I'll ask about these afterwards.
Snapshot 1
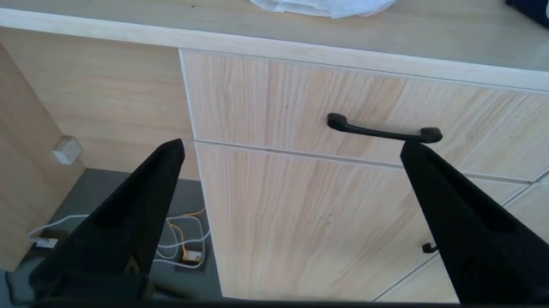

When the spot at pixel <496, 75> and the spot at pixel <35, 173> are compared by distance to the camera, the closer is the spot at pixel <496, 75>.
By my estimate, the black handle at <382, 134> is 12.8 in from the camera.
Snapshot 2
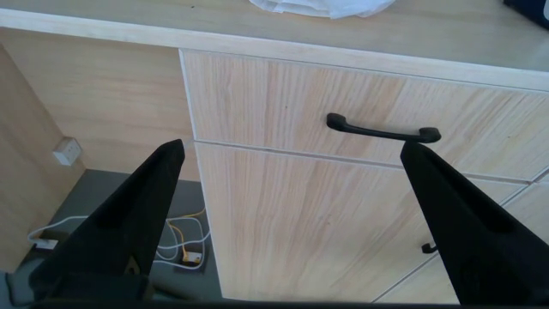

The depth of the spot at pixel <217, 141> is 15.5 in.
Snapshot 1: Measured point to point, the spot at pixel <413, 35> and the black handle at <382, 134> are 4.2 in apart.
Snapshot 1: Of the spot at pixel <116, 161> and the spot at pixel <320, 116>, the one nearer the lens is the spot at pixel <320, 116>.
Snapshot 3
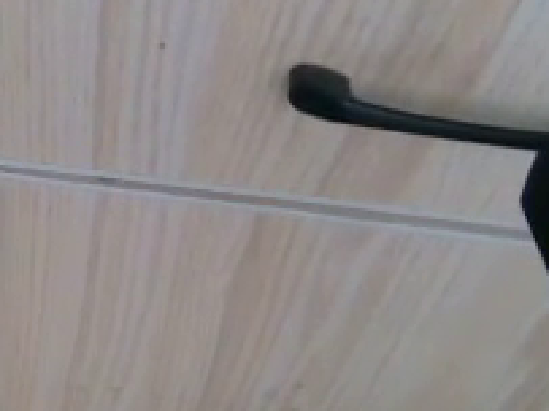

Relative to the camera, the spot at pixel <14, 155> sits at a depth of 14.8 in.
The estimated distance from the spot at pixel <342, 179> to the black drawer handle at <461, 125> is 2.4 in.
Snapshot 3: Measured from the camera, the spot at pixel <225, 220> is 15.9 in away.
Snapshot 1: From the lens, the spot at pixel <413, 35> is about 11.3 in away.
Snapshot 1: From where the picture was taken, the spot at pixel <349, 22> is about 11.5 in away.
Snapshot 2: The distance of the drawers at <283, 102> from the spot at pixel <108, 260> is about 11.1 in.
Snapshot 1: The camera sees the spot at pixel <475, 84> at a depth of 11.2 in.
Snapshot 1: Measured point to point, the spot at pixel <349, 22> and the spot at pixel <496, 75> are 6.0 in apart.
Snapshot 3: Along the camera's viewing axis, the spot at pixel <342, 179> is 15.3 in out.
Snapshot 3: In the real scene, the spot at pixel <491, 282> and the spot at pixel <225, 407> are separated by 7.0 in, point to point.
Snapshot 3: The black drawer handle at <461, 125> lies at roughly 13.6 in from the camera.
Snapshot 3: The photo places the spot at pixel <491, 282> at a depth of 17.2 in.
